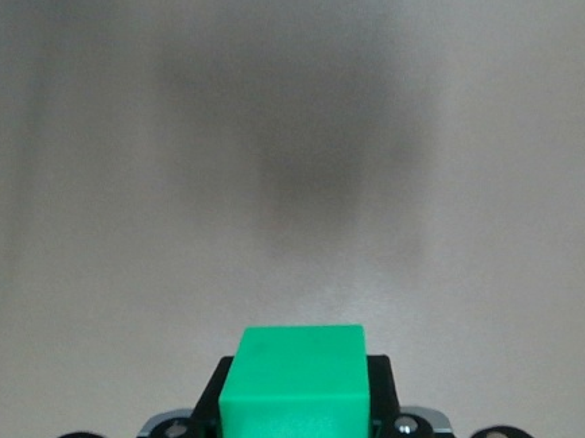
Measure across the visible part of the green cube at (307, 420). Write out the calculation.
Real size ≈ 3.3 cm
Edge pixels: (223, 422), (368, 419)
Apparent size = sqrt((368 - 223)^2 + (422 - 419)^2) = 145 px
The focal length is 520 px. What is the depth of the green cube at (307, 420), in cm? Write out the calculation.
Depth = focal length * real size / apparent size = 520 * 3.3 / 145 = 11.8 cm
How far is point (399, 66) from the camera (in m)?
0.267
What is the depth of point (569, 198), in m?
0.270
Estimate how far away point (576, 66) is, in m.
0.269
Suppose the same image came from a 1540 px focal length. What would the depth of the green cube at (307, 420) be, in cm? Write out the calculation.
Depth = focal length * real size / apparent size = 1540 * 3.3 / 145 = 35.0 cm
